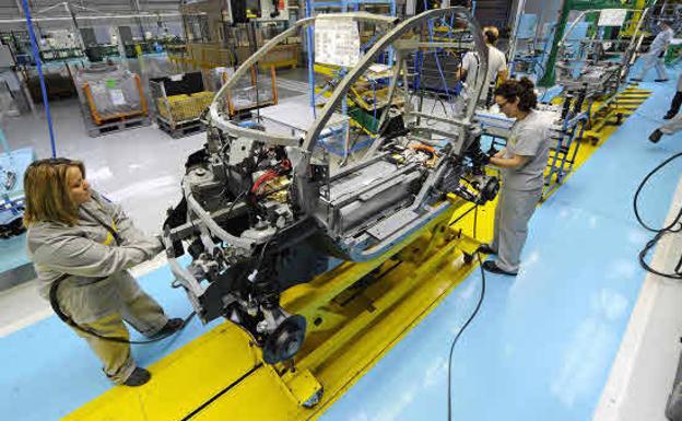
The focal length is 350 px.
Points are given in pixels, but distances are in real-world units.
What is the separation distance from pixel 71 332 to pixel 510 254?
4.09 m

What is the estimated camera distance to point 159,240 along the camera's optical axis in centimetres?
232

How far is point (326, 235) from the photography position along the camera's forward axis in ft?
6.99

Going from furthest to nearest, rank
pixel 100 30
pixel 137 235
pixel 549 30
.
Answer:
pixel 100 30, pixel 549 30, pixel 137 235

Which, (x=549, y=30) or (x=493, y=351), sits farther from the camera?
(x=549, y=30)

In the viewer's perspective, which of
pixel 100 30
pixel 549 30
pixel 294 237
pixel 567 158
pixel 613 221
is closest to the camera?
pixel 294 237

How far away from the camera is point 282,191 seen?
98.0 inches

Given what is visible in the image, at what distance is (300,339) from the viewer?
198cm

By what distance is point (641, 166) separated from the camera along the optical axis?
592cm

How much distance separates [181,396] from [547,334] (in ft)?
9.70

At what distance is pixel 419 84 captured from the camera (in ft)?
30.6

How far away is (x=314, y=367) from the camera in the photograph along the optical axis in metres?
2.58

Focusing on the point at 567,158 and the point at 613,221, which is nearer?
the point at 613,221

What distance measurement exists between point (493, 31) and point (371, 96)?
8.39 ft

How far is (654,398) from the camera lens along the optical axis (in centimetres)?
251

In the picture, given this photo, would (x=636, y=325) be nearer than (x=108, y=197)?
Yes

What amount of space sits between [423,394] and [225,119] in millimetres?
2412

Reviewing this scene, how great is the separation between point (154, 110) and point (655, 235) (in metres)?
10.1

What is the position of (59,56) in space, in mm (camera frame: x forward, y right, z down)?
(13984, -11213, -6140)

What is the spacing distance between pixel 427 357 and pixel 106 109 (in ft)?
27.5

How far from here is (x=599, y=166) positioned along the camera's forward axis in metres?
5.93

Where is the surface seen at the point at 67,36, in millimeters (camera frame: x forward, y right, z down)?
(13898, -10841, -6881)

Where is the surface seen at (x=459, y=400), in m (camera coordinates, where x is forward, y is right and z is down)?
(2.52, 0.85, 1.36)
